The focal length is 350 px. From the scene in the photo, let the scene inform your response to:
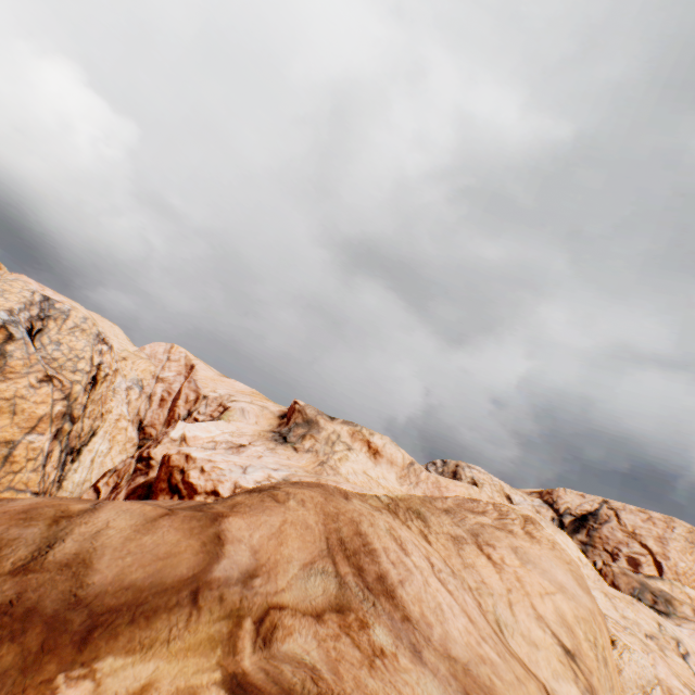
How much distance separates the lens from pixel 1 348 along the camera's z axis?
77.3 ft

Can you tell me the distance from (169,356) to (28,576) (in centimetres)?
4911

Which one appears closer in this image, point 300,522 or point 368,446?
point 300,522

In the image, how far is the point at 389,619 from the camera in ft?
16.2

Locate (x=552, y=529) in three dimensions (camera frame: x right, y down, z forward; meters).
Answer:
(19.37, 17.21, 32.88)

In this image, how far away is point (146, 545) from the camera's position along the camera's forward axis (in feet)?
14.2

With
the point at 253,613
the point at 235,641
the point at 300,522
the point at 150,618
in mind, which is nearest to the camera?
the point at 150,618

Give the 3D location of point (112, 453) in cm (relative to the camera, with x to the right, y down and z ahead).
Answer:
(-2469, 1112, 3650)

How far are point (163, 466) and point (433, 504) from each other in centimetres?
2269

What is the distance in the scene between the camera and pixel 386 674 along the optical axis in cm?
403

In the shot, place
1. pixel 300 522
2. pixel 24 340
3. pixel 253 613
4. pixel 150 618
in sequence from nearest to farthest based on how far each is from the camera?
pixel 150 618, pixel 253 613, pixel 300 522, pixel 24 340

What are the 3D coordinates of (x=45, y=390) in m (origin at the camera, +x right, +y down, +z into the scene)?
(-22.71, 3.22, 26.09)

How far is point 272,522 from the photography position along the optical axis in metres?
5.70

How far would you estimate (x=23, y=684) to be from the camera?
294cm

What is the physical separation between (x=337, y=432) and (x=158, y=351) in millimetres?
28435

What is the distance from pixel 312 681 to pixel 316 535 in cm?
243

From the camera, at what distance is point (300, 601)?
4.74 m

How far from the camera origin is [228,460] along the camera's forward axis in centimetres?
2581

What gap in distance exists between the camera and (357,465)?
3509 cm

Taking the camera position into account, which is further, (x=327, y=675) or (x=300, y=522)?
(x=300, y=522)

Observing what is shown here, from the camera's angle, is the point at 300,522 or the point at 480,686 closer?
the point at 480,686

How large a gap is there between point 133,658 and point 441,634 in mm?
4026

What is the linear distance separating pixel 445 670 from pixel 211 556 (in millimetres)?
3348
